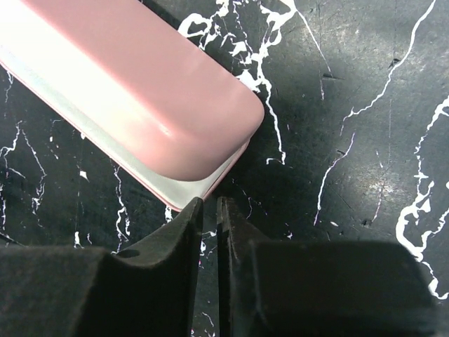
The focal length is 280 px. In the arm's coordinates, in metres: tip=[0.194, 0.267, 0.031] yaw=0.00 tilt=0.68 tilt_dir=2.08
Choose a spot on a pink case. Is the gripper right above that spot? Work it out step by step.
Pink case: pixel (131, 83)
Spot straight below the gripper: (220, 191)
Error right in the picture ≈ 0.004 m
Error up in the picture ≈ 0.060 m
Picture right, in the arm's axes = (cos(yaw), sin(yaw)) = (cos(0.00), sin(0.00)) = (1.000, 0.000)
Picture up, in the arm's axes = (-sin(yaw), cos(yaw)) = (0.000, 1.000)
Move = error right × picture right + error up × picture up = 0.004 × (1.000, 0.000) + 0.060 × (0.000, 1.000) = (0.004, 0.060) m
New position = tip + move = (0.194, 0.267) + (0.004, 0.060) = (0.198, 0.327) m
Length of the move = √(0.004² + 0.060²) = 0.060 m
Lined up (within 0.02 m)? 0.060 ≥ 0.02, so no
